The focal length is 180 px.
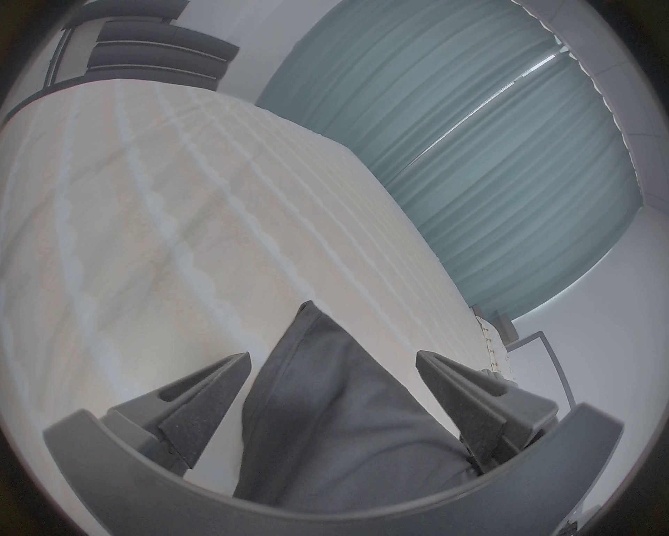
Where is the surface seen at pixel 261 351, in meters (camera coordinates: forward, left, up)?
(0.113, 0.050, -0.057)

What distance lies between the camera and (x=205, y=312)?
100mm

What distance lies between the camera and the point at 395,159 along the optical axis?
1186 millimetres

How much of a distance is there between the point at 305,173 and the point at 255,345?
32.3cm

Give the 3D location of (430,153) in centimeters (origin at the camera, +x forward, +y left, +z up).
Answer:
(106.2, -69.3, 82.4)

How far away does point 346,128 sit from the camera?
1.218m

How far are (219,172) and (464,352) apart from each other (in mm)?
717

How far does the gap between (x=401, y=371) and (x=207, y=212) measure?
0.278 meters

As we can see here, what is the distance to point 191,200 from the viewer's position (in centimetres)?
13.0

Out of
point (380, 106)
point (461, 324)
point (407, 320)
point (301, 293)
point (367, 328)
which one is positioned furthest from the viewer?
point (380, 106)

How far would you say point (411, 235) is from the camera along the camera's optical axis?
0.763 m

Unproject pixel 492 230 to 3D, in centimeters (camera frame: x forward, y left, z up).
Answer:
(107.5, -120.2, 28.8)

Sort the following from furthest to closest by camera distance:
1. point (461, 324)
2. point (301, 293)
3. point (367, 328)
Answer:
point (461, 324) > point (367, 328) > point (301, 293)

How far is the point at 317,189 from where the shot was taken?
320 mm

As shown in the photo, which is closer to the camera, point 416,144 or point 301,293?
point 301,293

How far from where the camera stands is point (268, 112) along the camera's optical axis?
0.430 m

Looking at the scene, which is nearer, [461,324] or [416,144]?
[461,324]

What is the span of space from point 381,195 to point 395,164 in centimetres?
64.1

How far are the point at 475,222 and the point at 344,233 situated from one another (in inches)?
53.51

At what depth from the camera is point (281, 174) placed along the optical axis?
0.262 meters

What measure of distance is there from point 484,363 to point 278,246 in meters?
0.991

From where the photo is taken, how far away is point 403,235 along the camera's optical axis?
632 millimetres
